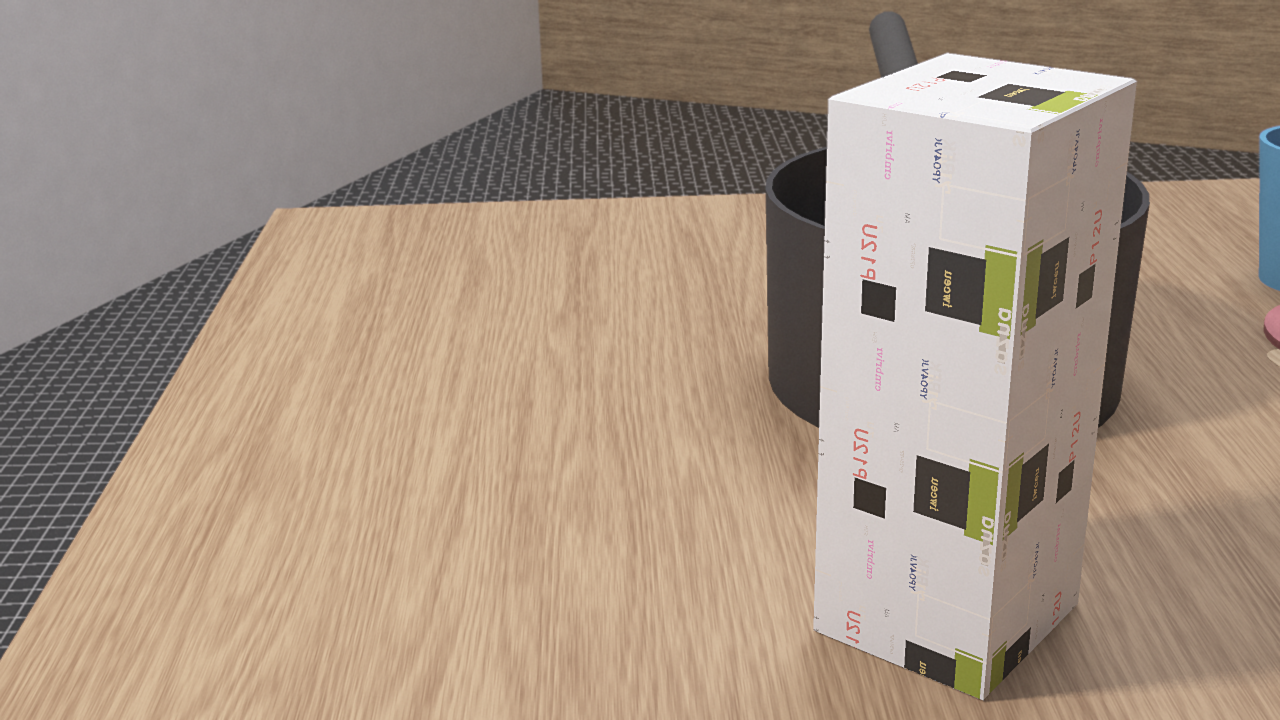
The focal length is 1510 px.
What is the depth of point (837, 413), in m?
0.489
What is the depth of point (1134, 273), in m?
0.652
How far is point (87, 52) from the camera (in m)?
2.998
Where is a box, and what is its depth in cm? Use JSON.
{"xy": [964, 357], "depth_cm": 45.1}
